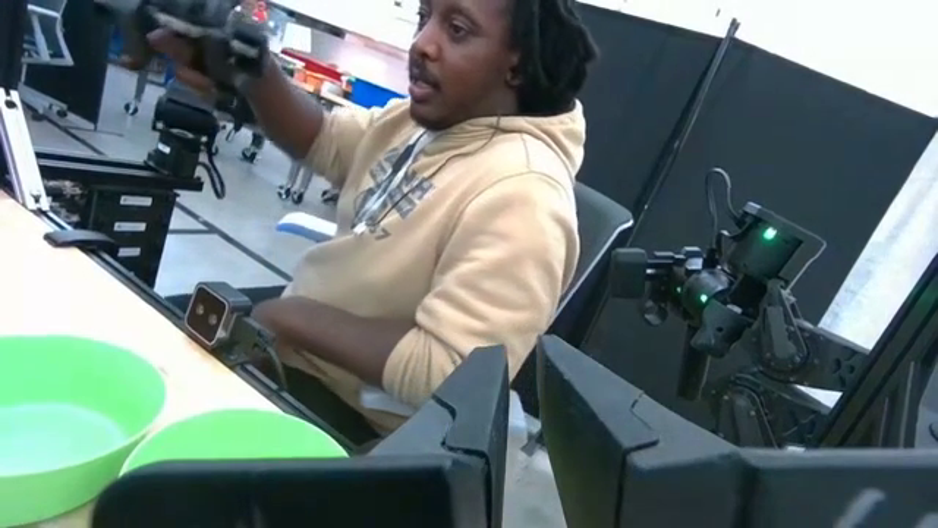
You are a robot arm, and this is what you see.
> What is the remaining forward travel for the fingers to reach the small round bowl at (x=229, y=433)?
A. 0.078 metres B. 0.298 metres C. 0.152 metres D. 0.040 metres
C
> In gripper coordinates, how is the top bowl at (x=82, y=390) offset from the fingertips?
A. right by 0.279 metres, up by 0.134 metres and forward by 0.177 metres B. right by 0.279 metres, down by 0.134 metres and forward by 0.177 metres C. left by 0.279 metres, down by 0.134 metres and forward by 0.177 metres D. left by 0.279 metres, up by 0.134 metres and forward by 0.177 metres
C
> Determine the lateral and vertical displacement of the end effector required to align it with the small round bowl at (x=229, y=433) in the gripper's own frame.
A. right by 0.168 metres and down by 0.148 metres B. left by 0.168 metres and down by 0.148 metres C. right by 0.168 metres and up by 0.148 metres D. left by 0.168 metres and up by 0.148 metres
B
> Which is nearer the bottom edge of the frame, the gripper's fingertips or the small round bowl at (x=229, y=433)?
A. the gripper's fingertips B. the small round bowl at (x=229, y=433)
B
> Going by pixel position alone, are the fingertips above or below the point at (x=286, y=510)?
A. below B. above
B
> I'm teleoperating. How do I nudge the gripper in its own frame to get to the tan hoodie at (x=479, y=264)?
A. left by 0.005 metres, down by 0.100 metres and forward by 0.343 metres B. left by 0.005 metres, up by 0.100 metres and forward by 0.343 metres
A
